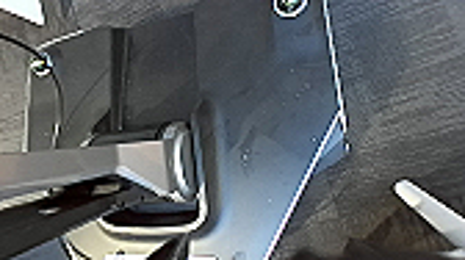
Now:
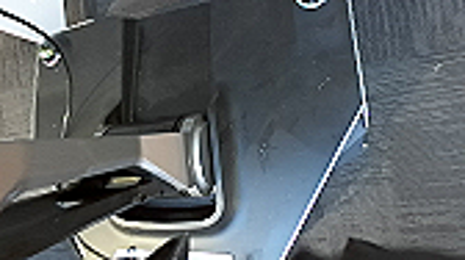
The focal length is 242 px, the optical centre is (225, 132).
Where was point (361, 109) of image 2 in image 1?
[338, 114]
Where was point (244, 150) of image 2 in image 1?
[227, 156]
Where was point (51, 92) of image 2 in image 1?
[42, 101]
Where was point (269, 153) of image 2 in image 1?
[252, 158]
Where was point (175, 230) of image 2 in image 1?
[162, 235]
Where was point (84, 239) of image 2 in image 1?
[75, 245]
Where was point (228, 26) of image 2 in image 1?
[211, 35]
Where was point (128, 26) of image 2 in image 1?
[117, 35]
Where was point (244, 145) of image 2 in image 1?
[227, 150]
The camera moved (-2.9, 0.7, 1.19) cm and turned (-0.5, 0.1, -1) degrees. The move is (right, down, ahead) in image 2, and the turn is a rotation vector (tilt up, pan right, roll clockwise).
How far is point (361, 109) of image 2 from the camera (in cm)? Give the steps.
Match in image 1: (338, 114)
Lens distortion: small
Corrected for the turn = (338, 114) rotated by (0.5, -0.1, 1) degrees = (338, 114)
Shift in x = 338 - 361 = -23 px
Pixels from centre = 338 - 225 = 113 px
Depth = (focal length × move right - pixels from centre × move ahead) / shift = (242 × (-2.9) - 113 × 1.19) / (-23) = (-701.8 - 134.47) / (-23) = -836.27 / (-23) = 36.4 cm
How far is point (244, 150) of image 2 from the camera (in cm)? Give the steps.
Match in image 1: (227, 156)
Lens distortion: small
Corrected for the turn = (227, 156) rotated by (0.5, -0.1, 1) degrees = (226, 154)
Shift in x = 226 - 244 = -18 px
Pixels from centre = 226 - 225 = 1 px
Depth = (focal length × move right - pixels from centre × move ahead) / shift = (242 × (-2.9) - 1 × 1.19) / (-18) = (-701.8 - 1.19) / (-18) = -702.99 / (-18) = 39.1 cm
